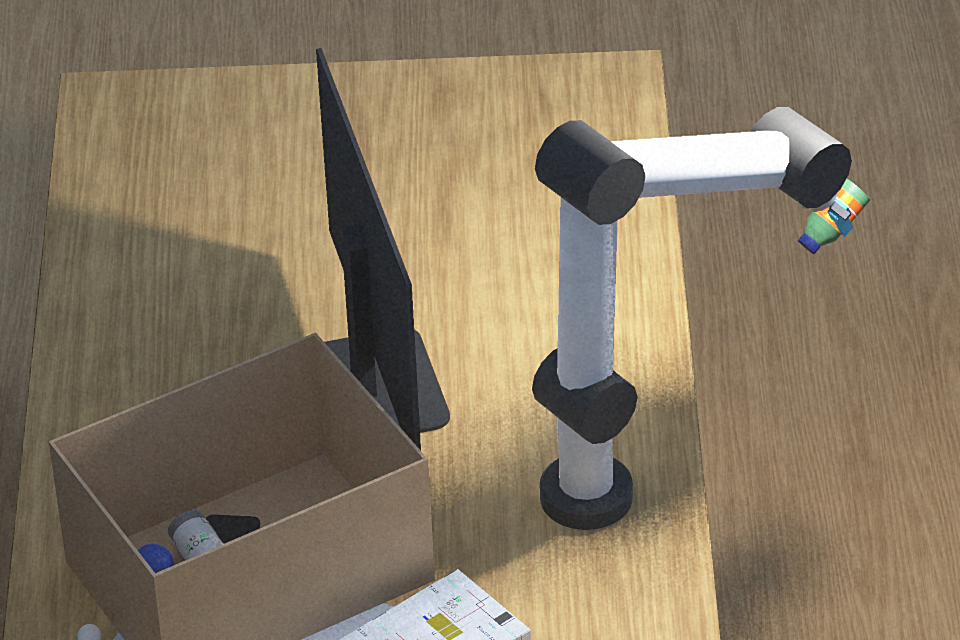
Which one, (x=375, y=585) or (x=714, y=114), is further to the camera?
(x=714, y=114)

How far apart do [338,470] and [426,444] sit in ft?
0.43

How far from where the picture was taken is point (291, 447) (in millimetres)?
5180

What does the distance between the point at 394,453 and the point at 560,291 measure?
12.42 inches

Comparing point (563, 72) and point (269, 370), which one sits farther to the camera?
point (563, 72)

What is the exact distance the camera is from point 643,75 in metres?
5.86

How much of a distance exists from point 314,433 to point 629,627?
0.55m

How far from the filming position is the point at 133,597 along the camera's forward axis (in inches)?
191.02

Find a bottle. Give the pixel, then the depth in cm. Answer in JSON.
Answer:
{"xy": [823, 222], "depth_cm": 514.6}

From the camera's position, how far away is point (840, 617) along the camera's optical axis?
585.8 cm

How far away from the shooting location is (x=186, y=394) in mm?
5015

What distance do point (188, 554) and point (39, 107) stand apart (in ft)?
6.82

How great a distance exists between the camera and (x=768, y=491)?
239.33 inches

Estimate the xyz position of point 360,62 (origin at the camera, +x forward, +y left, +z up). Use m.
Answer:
(5.911, 0.187, 0.403)

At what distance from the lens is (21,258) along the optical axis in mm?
6586

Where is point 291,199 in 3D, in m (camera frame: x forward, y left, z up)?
(5.656, 0.283, 0.181)

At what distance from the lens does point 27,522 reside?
16.863ft
